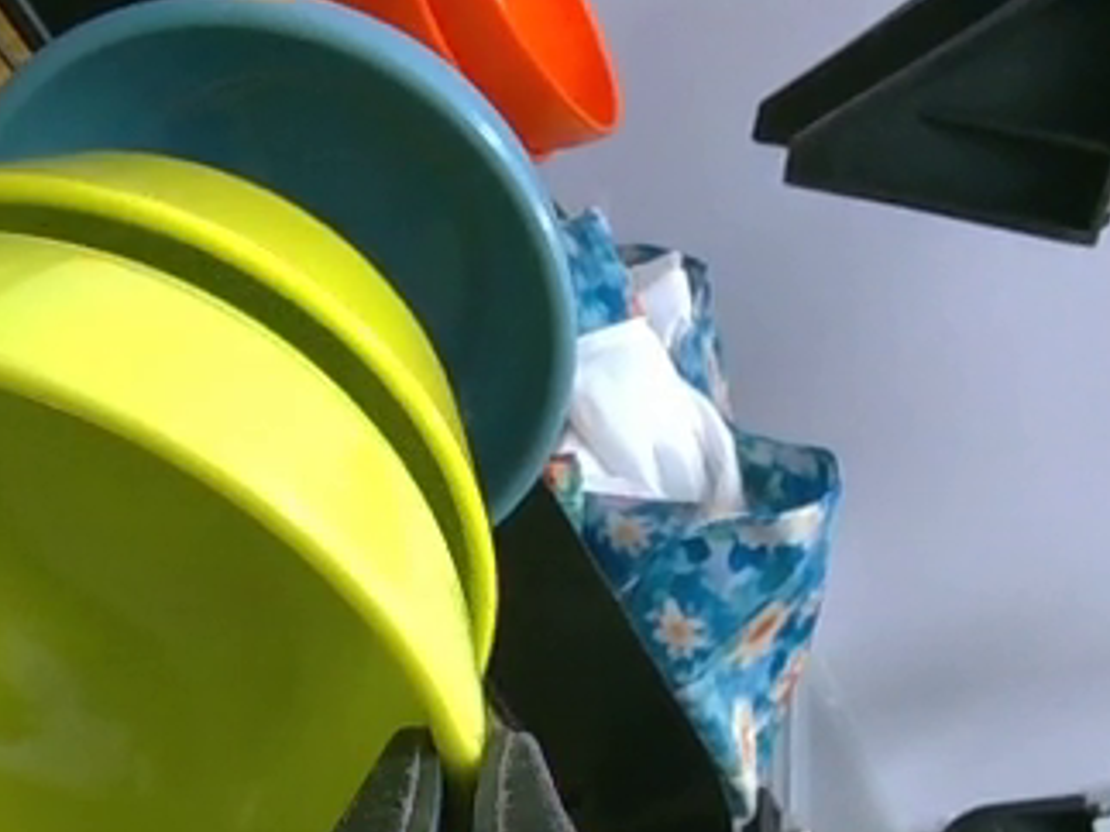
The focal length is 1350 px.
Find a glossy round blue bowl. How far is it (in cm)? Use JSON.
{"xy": [297, 94], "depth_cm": 23.2}
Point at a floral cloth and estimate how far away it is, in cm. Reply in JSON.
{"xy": [716, 593], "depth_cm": 46.5}
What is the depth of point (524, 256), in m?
0.23
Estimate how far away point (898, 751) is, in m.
0.91
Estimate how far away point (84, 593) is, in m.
0.19
